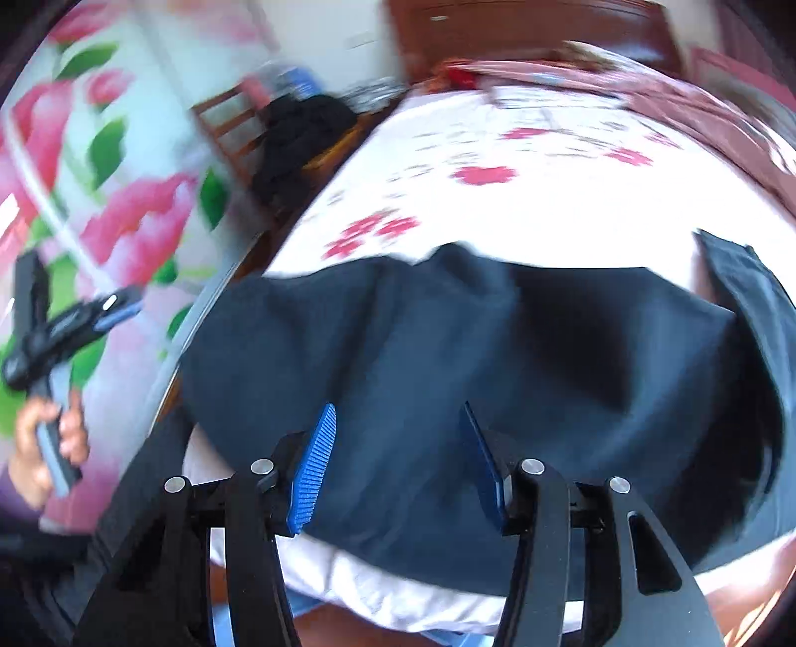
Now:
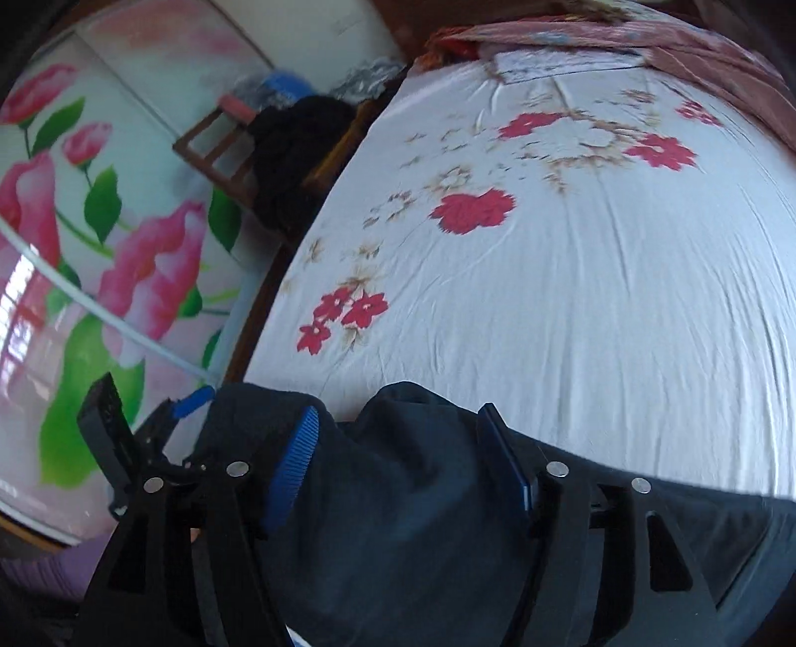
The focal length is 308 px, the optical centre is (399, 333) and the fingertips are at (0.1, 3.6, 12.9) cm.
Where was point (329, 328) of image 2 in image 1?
[360, 240]
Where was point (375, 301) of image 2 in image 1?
[404, 222]
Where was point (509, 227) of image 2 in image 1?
[516, 185]
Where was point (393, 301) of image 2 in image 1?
[422, 221]
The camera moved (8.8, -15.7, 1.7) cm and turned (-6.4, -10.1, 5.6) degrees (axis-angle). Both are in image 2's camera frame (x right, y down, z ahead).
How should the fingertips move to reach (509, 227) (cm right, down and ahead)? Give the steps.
Same point in image 1: (516, 185)
Lens distortion: too large to triangulate
Depth by eye ≈ 30.6 cm
Right of the camera ≈ 12.0 cm
Down from the camera ≈ -11.6 cm
From the fingertips = (right, down, depth) − fingertips = (12.0, -11.6, 30.6) − (0.1, 3.6, 12.9) = (11.9, -15.2, 17.7) cm
Between the fingers? no
